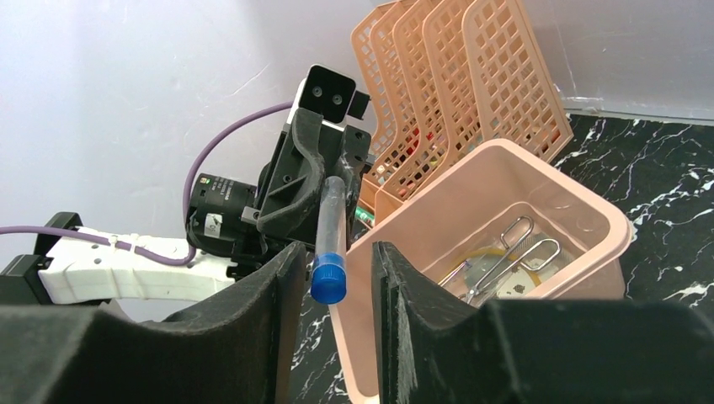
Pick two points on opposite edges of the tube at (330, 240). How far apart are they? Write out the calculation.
Actual size ≈ 1.1 cm
Edge pixels: (316, 240), (344, 240)
Size in pixels = 344 - 316 = 28 px
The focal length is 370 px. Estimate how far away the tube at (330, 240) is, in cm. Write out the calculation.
Depth = focal length * actual size / size in pixels = 370 * 1.1 / 28 = 14.5 cm
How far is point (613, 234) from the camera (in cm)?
28.6
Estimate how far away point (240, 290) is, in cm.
9.1
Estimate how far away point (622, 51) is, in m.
0.487
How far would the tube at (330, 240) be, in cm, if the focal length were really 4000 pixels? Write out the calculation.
Depth = focal length * actual size / size in pixels = 4000 * 1.1 / 28 = 157.1 cm
